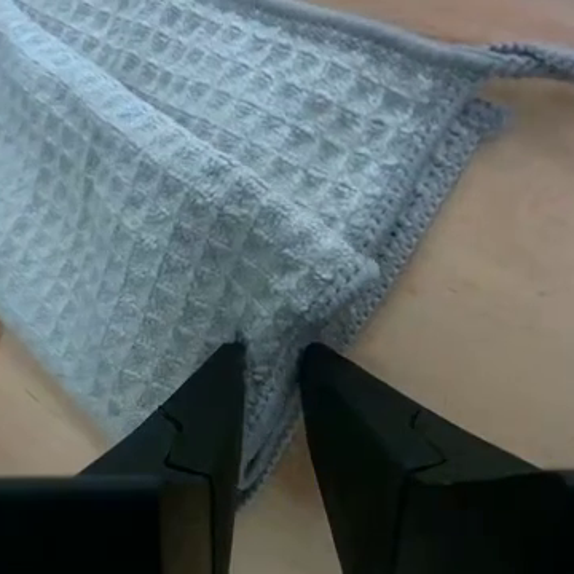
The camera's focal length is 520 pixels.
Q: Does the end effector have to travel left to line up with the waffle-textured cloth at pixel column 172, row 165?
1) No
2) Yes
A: 2
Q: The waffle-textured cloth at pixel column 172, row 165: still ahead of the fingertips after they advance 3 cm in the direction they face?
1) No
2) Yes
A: 1
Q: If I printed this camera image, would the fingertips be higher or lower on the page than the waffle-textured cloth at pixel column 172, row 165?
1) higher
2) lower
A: 2
